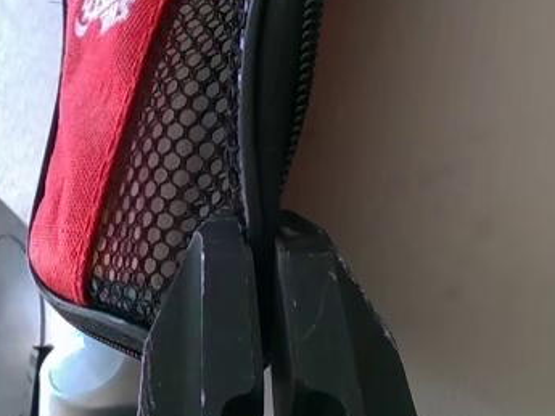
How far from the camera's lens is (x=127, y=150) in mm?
135

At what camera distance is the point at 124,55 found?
139 mm

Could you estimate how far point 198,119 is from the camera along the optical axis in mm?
132

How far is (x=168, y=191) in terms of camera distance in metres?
0.131

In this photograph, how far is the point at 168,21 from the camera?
0.453 feet

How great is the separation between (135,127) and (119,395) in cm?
24.7

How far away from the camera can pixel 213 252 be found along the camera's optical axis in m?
0.107

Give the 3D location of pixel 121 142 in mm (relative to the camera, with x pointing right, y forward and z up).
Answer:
(-34, 136, 14)

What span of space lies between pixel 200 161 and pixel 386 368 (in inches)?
2.40

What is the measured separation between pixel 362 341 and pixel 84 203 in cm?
7.5

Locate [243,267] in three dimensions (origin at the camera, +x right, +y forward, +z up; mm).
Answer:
(-6, 105, -10)

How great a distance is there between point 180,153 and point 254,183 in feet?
0.071

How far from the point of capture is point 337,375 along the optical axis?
3.41 inches

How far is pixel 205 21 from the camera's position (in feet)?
0.448

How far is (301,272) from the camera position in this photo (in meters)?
0.105

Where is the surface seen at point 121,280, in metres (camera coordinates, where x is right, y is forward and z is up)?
(-0.033, 0.131, -0.015)
